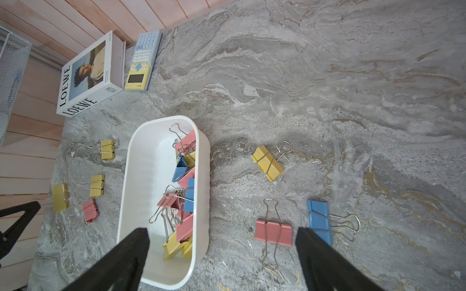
Input: Is the gripper going to be short of the blue clip @ column 316, row 206 even after moving 20 centimeters in the direction it points? Reply YES or NO.
Output: NO
Input: what's the in-plane offset to the yellow clip @ column 172, row 246 from the tool tip's line
Measure in cm.
Output: left: 9.1 centimeters, down: 19.1 centimeters
Input: As viewed from the wrist camera, by how much is the pink clip @ column 285, row 240 above or below the gripper's line? Measure in cm.
Output: down: 12.9 centimeters
Input: Which direction, left or right, aligns the end effector with the blue clip @ column 316, row 206?
Output: right
Input: Side of the pink clip @ column 285, row 240 with respect to the end effector: left or right?
Output: right
Input: Would the yellow clip @ column 172, row 246 remain out ahead of the end effector after it moves 5 centimeters forward? Reply YES or NO.
Output: YES
